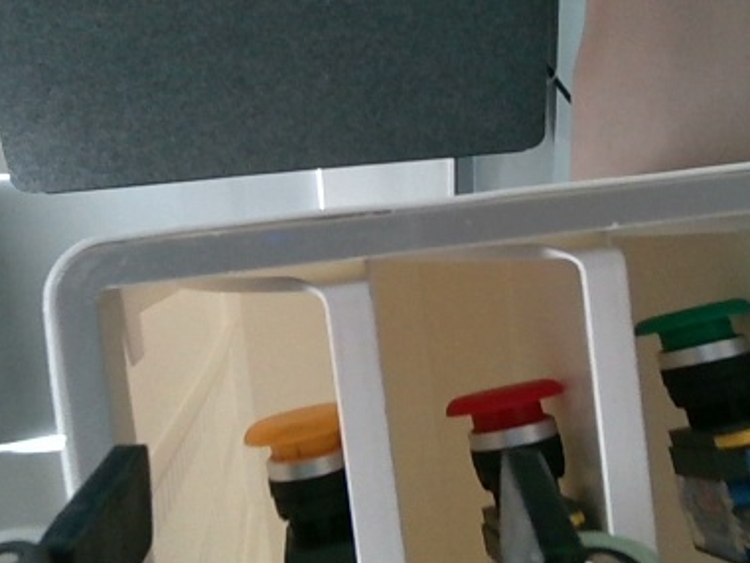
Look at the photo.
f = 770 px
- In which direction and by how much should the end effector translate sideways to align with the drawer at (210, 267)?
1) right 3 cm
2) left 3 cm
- 2
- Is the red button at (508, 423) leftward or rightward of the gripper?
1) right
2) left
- 1
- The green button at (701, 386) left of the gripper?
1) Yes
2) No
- 2
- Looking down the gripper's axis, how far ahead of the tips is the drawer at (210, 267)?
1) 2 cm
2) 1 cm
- 1
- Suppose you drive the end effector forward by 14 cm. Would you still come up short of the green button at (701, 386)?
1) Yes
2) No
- 2
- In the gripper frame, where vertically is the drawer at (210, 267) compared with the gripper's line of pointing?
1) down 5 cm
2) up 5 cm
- 2
